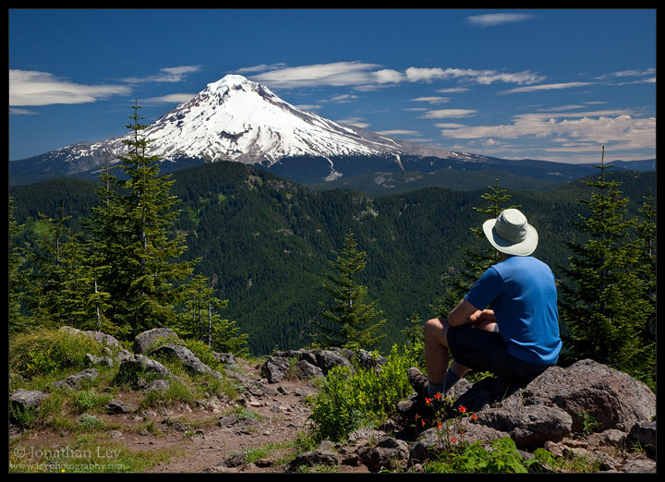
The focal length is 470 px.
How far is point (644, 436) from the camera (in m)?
3.994
